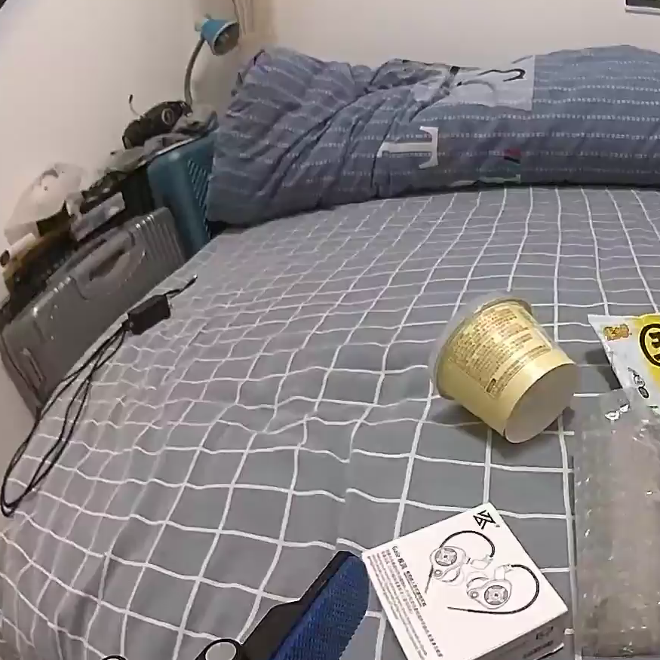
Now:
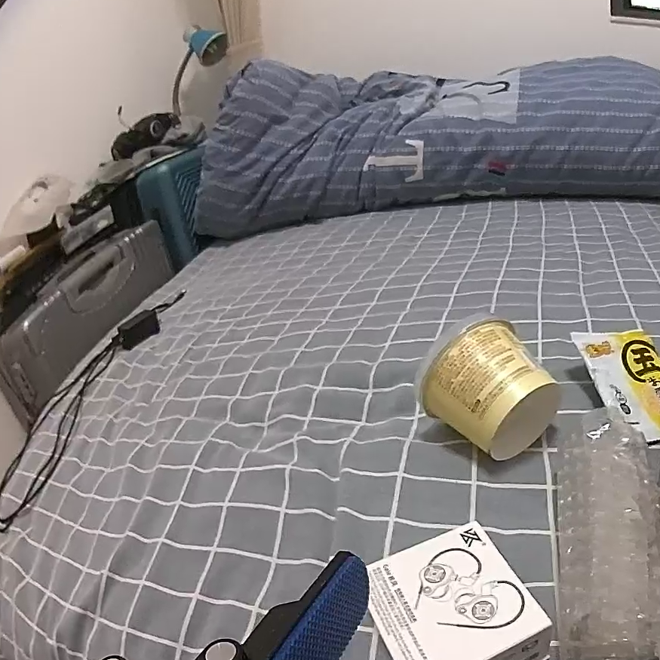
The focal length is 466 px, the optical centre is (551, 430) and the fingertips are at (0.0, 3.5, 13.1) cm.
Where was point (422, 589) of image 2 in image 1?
[433, 572]
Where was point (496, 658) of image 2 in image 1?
[508, 646]
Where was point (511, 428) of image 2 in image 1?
[527, 409]
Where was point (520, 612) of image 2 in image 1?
[535, 597]
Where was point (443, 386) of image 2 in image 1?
[458, 364]
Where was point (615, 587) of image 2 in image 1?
[636, 570]
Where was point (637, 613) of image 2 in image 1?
[657, 599]
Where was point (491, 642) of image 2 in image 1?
[503, 628]
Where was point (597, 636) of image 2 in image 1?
[615, 623]
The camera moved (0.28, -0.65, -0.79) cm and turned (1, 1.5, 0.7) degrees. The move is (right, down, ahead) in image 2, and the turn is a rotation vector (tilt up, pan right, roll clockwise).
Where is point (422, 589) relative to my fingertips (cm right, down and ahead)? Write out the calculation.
Match in image 1: (433, 572)
Lens distortion: too large to triangulate
Depth by eye ~ 19.7 cm
Right of the camera ~ -5.9 cm
Down from the camera ~ 7.2 cm
Offset = (right, down, depth) - fingertips = (-5.9, 7.2, 19.7) - (0.0, 3.5, 13.1) = (-5.9, 3.7, 6.6) cm
If I closed now, would that point be between the fingertips? no
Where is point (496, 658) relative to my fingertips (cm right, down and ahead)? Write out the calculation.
Match in image 1: (508, 646)
Lens distortion: too large to triangulate
Depth by eye ~ 17.8 cm
Right of the camera ~ -2.3 cm
Down from the camera ~ 9.6 cm
Offset = (right, down, depth) - fingertips = (-2.3, 9.6, 17.8) - (0.0, 3.5, 13.1) = (-2.3, 6.1, 4.7) cm
If I closed now, would that point be between the fingertips? no
